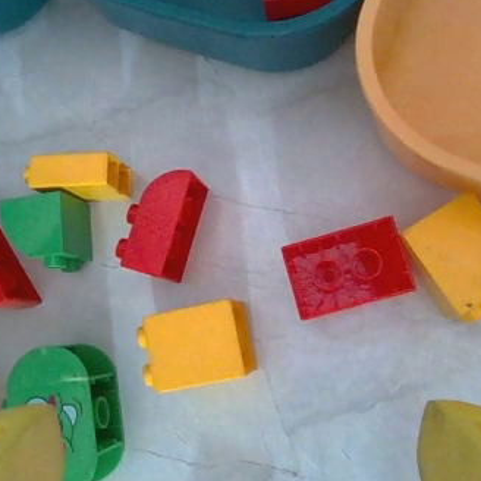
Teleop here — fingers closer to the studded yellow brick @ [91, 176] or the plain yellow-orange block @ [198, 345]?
the plain yellow-orange block
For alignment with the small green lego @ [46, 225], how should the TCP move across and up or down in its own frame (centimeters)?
8.3cm to the left and 4.4cm down
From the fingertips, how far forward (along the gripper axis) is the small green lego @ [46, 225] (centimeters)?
about 15.9cm
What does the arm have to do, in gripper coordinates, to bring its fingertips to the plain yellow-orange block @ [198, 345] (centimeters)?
1.4cm to the left, 7.7cm down and 11.7cm forward
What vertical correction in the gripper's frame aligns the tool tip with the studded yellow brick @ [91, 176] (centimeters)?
2.5cm down
